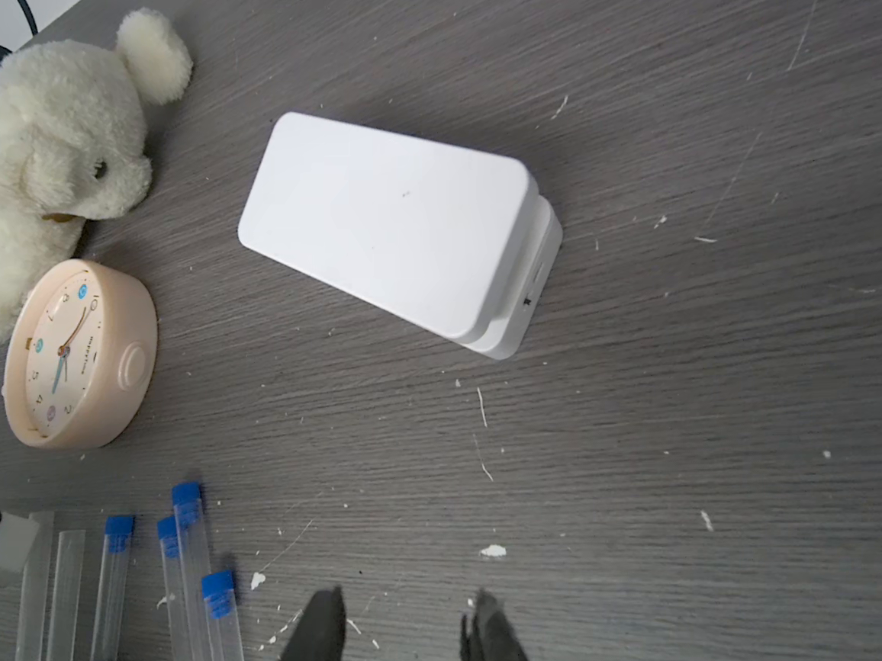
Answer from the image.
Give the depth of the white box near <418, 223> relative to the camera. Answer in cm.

20.2 cm

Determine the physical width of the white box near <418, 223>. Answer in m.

0.065 m

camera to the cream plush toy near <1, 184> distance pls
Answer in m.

0.313 m

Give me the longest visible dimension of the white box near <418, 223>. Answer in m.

0.145 m

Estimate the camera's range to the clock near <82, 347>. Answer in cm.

34.5 cm

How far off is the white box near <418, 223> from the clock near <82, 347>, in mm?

273 mm

